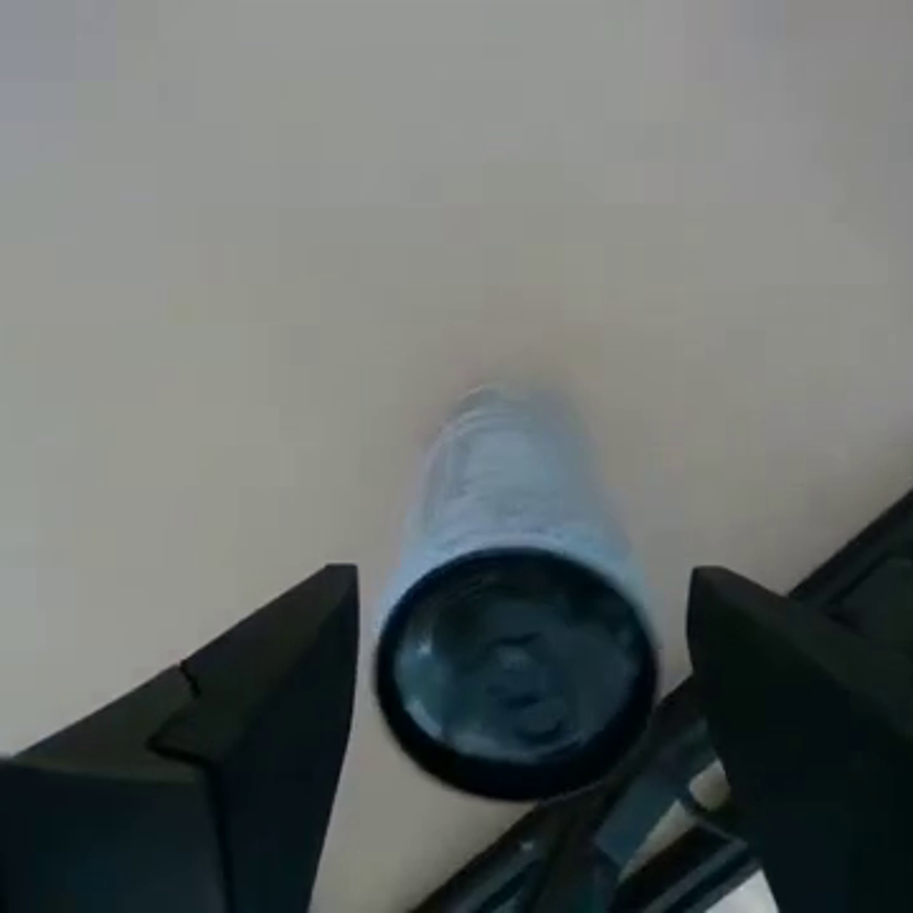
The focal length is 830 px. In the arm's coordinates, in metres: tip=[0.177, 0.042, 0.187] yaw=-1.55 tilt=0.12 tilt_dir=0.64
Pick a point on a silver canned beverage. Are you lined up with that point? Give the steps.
Silver canned beverage: at (511, 642)
Where the gripper would land: (529, 514)
Offset right in the image ≈ -0.003 m
Offset up in the image ≈ -0.021 m
Image right, in the arm's axes = (cos(yaw), sin(yaw)) = (cos(-1.55), sin(-1.55)) = (0.021, -1.000)
Image up, in the arm's axes = (-sin(yaw), cos(yaw)) = (1.000, 0.021)
Move = offset right × image right + offset up × image up = -0.003 × (0.021, -1.000) + (-0.021) × (1.000, 0.021) = (-0.021, 0.003) m
Target = tip + move = (0.177, 0.042) + (-0.021, 0.003) = (0.156, 0.045) m
Distance to move = √((-0.021)² + 0.003²) = 0.021 m
Lined up (within 0.02 m)? 0.021 ≥ 0.02, so no
